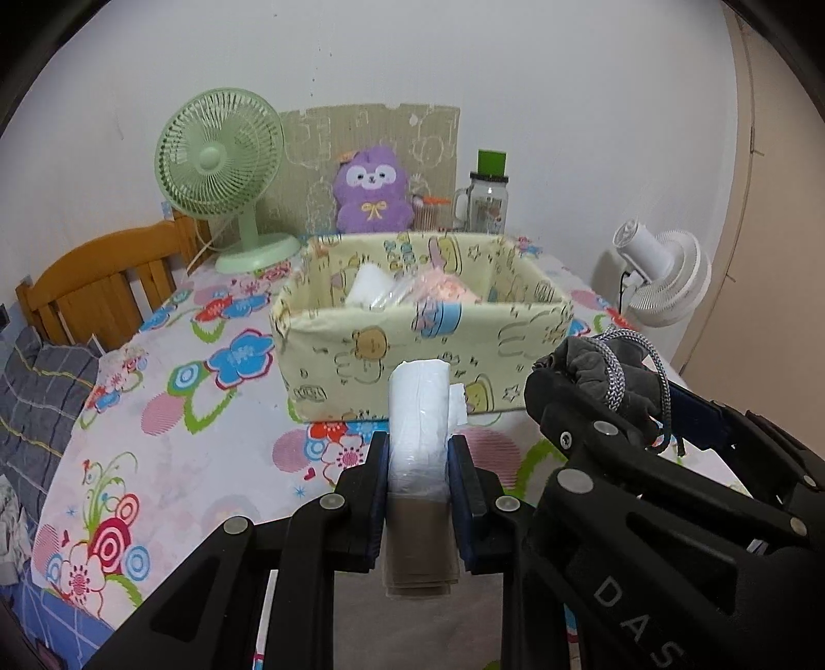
If you cut the photo vertically between the green fan and the white packet at (369, 286), would the white packet at (369, 286) be on the left-hand piece?
(A) yes
(B) no
B
If the green lid slid steadily rightward across the picture while the green fan stayed put, would their side-to-side gap shrink at first?
(A) yes
(B) no
B
Sorting the purple plush and the white plastic roll by pixel row counted from the top, largest first, which ends up first in the list: the purple plush or the white plastic roll?
(A) the purple plush
(B) the white plastic roll
B
A shout from the camera bounces off each object. Which of the white plastic roll or the purple plush sends its echo back quicker?
(A) the purple plush
(B) the white plastic roll
B
Does the white plastic roll miss out on being the more distant of it and the green lid from the lens?
(A) yes
(B) no
A
